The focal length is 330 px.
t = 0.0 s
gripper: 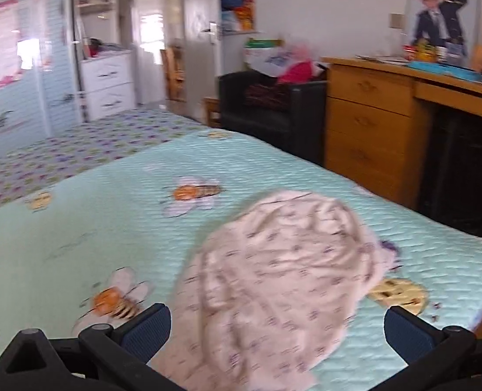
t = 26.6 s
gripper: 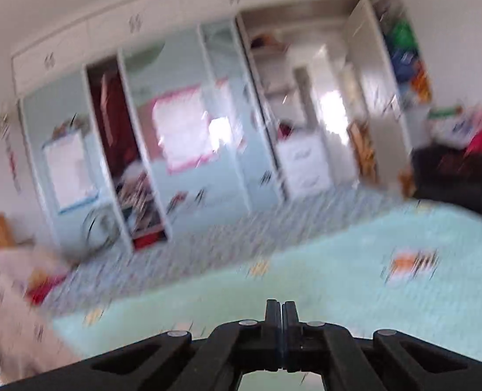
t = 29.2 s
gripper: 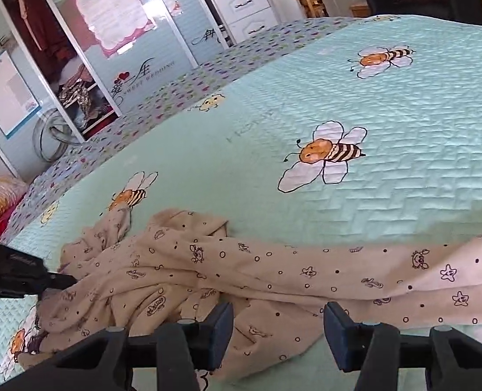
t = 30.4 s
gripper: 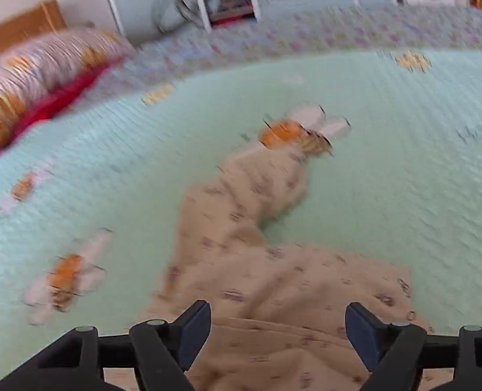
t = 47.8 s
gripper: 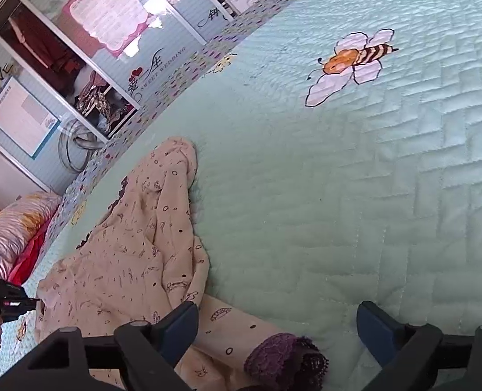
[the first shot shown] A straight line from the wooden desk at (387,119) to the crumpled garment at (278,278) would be 0.983 m long.
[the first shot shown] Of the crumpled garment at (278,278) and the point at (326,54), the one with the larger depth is the point at (326,54).
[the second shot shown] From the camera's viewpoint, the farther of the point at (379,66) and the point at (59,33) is the point at (379,66).
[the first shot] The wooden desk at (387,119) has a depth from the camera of 1.138 m.
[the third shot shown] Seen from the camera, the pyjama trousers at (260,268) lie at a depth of 0.236 m.
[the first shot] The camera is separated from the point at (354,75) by 1.199 m.
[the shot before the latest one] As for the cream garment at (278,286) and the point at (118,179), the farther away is the point at (118,179).
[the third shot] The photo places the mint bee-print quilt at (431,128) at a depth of 0.323 m.
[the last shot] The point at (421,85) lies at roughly 0.199 m from the camera.
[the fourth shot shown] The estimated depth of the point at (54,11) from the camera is 1.374 m.
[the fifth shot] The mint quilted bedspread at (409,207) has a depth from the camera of 0.145 m.
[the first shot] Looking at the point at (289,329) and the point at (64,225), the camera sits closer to the point at (289,329).
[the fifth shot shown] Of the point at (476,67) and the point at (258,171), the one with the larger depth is the point at (258,171).
